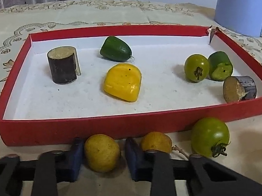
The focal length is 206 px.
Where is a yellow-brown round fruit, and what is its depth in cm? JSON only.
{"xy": [102, 156], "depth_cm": 13.3}
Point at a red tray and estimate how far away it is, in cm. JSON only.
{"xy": [133, 123], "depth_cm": 15.9}
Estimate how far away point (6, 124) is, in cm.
14.7
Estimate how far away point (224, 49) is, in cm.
29.7
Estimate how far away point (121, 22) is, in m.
0.422
